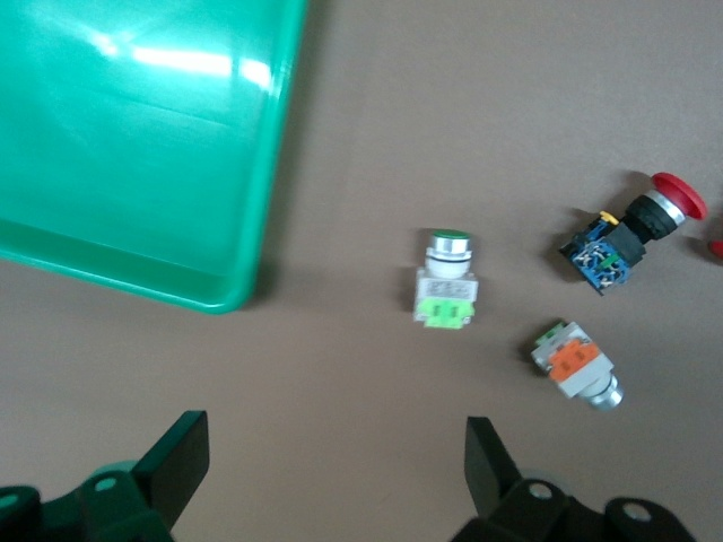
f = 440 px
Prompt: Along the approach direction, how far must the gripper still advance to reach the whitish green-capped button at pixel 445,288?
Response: 12.4 cm

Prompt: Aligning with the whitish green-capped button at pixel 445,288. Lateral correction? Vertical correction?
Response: right: 6.2 cm and up: 4.3 cm

